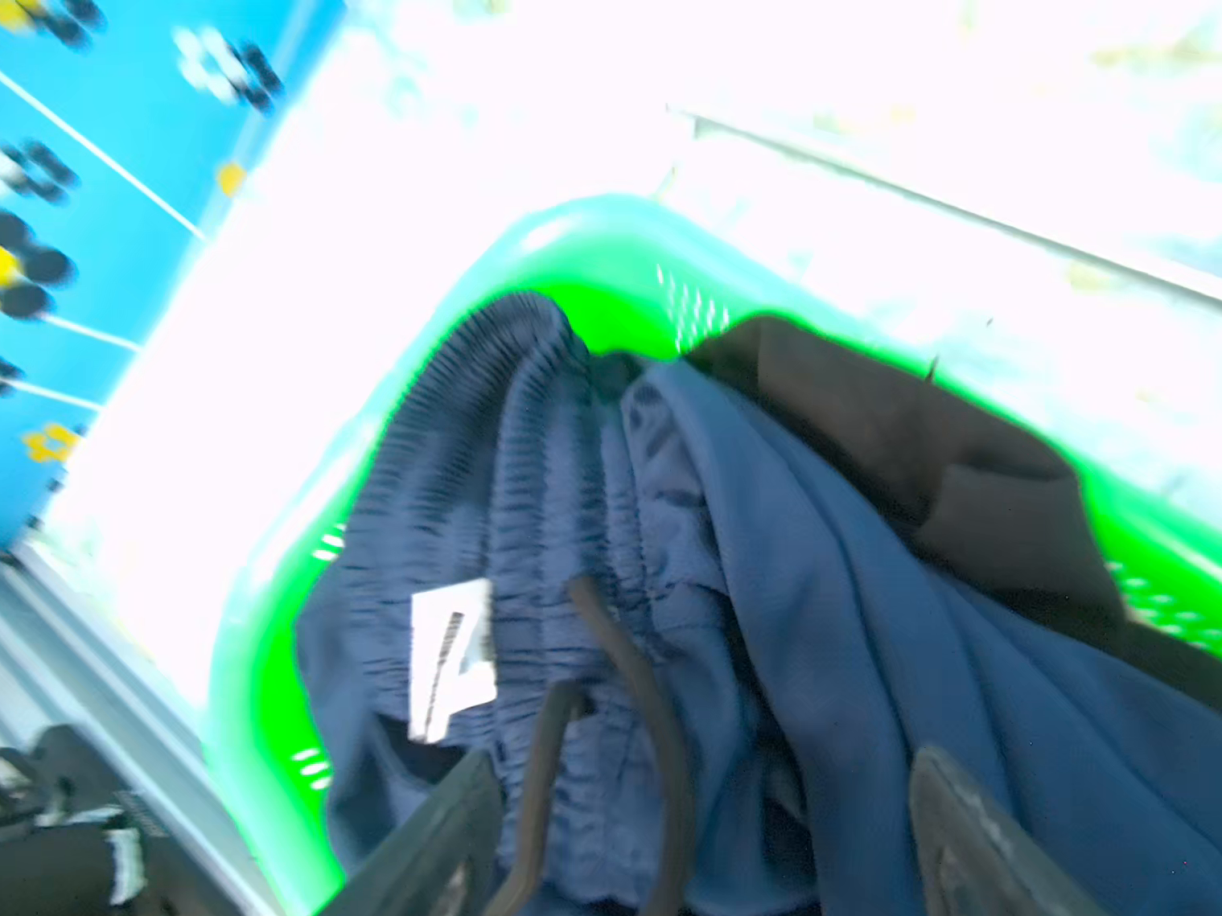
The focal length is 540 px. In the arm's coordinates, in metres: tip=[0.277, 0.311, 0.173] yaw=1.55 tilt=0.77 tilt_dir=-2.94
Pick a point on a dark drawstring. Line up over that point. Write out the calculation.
Dark drawstring: at (664, 751)
Going straight down, the gripper lands at: (717, 749)
Offset right in the picture ≈ -0.011 m
Offset up in the picture ≈ 0.001 m
Picture right, in the arm's axes = (cos(yaw), sin(yaw)) = (cos(1.55), sin(1.55)) = (0.021, 1.000)
Picture up, in the arm's axes = (-sin(yaw), cos(yaw)) = (-1.000, 0.021)
Move = offset right × picture right + offset up × picture up = -0.011 × (0.021, 1.000) + 0.001 × (-1.000, 0.021) = (-0.001, -0.011) m
Goal = tip + move = (0.277, 0.311) + (-0.001, -0.011) = (0.276, 0.300) m
Distance to move = √((-0.001)² + (-0.011)²) = 0.011 m
Lined up already (within 0.02 m)? 0.011 < 0.02, so yes
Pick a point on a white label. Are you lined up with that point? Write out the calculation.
White label: at (454, 659)
Going straight down, the gripper lands at: (717, 749)
Offset right in the picture ≈ -0.070 m
Offset up in the picture ≈ 0.017 m
Picture right, in the arm's axes = (cos(yaw), sin(yaw)) = (cos(1.55), sin(1.55)) = (0.021, 1.000)
Picture up, in the arm's axes = (-sin(yaw), cos(yaw)) = (-1.000, 0.021)
Move = offset right × picture right + offset up × picture up = -0.070 × (0.021, 1.000) + 0.017 × (-1.000, 0.021) = (-0.018, -0.070) m
Goal = tip + move = (0.277, 0.311) + (-0.018, -0.070) = (0.259, 0.241) m
Distance to move = √((-0.018)² + (-0.070)²) = 0.072 m
Lined up (within 0.02 m)? 0.072 ≥ 0.02, so no
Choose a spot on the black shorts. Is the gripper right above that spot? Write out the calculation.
Black shorts: at (931, 451)
Going straight down, the gripper lands at: (717, 749)
Offset right in the picture ≈ 0.058 m
Offset up in the picture ≈ 0.071 m
Picture right, in the arm's axes = (cos(yaw), sin(yaw)) = (cos(1.55), sin(1.55)) = (0.021, 1.000)
Picture up, in the arm's axes = (-sin(yaw), cos(yaw)) = (-1.000, 0.021)
Move = offset right × picture right + offset up × picture up = 0.058 × (0.021, 1.000) + 0.071 × (-1.000, 0.021) = (-0.070, 0.059) m
Goal = tip + move = (0.277, 0.311) + (-0.070, 0.059) = (0.207, 0.370) m
Distance to move = √((-0.070)² + 0.059²) = 0.092 m
Lined up (within 0.02 m)? 0.092 ≥ 0.02, so no
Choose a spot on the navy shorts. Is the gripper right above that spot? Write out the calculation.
Navy shorts: at (931, 627)
Going straight down, the gripper lands at: (717, 749)
Offset right in the picture ≈ 0.048 m
Offset up in the picture ≈ 0.025 m
Picture right, in the arm's axes = (cos(yaw), sin(yaw)) = (cos(1.55), sin(1.55)) = (0.021, 1.000)
Picture up, in the arm's axes = (-sin(yaw), cos(yaw)) = (-1.000, 0.021)
Move = offset right × picture right + offset up × picture up = 0.048 × (0.021, 1.000) + 0.025 × (-1.000, 0.021) = (-0.024, 0.049) m
Goal = tip + move = (0.277, 0.311) + (-0.024, 0.049) = (0.253, 0.360) m
Distance to move = √((-0.024)² + 0.049²) = 0.055 m
Lined up (within 0.02 m)? 0.055 ≥ 0.02, so no
